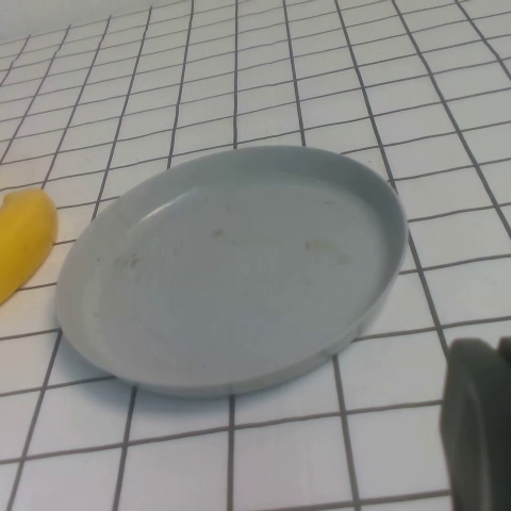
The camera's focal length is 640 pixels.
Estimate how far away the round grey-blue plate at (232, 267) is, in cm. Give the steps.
Actual size ≈ 18.5 cm
Edge pixels: (55, 298), (406, 246)
Apparent size = √((406 - 55)² + (298 - 246)²) = 355 px
Depth = focal length × actual size / apparent size = 640 × 18.5 / 355 = 33.4 cm
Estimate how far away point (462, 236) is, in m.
0.34
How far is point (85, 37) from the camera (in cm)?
69.7
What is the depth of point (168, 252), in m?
0.38
